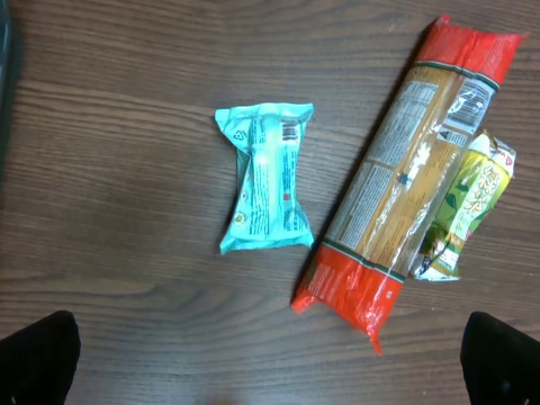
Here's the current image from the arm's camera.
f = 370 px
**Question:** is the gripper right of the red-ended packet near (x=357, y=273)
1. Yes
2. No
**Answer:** 2. No

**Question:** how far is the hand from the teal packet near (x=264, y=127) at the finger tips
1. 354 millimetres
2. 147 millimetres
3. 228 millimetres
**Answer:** 3. 228 millimetres

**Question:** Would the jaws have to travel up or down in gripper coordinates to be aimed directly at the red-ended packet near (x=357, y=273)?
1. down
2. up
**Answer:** 1. down

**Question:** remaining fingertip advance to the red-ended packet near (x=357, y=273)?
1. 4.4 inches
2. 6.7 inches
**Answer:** 2. 6.7 inches

